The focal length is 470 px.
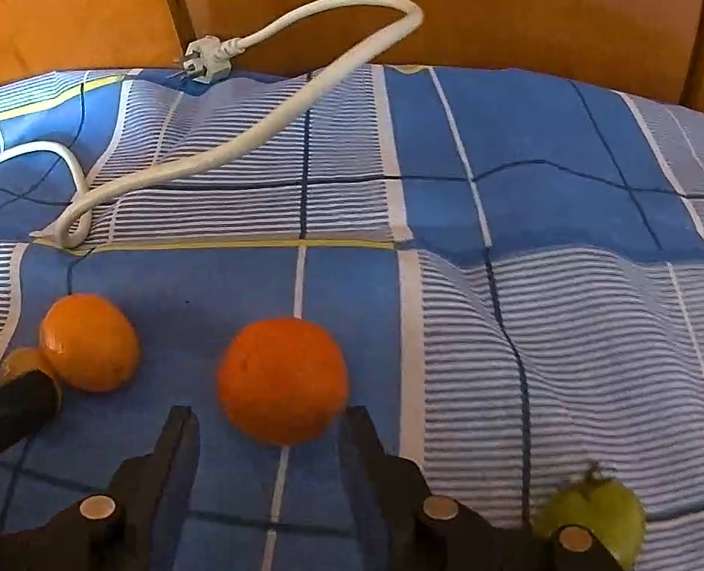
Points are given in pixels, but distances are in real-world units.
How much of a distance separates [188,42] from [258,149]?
0.13 meters

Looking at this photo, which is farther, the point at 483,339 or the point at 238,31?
the point at 238,31

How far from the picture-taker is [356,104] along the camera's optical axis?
0.804 ft

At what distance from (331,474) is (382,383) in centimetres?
3.3

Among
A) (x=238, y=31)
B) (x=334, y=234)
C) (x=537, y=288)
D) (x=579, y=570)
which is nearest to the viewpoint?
(x=579, y=570)

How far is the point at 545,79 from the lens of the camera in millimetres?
258

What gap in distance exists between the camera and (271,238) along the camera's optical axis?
19.0cm

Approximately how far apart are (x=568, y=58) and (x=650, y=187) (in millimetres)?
126

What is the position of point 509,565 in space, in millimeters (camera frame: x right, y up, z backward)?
(30, -49, -70)

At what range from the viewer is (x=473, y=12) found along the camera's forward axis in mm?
259

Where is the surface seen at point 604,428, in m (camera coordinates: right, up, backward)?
(0.087, -0.046, -0.136)

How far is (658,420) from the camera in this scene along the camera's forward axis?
135 mm

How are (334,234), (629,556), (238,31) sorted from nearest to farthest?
(629,556) < (334,234) < (238,31)

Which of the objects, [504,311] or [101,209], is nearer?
[504,311]

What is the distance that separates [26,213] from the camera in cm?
20.5

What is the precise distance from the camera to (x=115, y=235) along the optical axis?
19.9 cm

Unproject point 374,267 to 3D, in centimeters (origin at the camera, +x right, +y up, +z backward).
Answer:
(0.8, 0.7, -17.4)

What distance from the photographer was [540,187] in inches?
7.90

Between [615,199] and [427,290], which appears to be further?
[615,199]

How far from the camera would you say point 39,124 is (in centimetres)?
27.7

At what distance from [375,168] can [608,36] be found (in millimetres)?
217

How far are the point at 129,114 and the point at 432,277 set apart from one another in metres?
0.21

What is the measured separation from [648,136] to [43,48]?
41.6cm
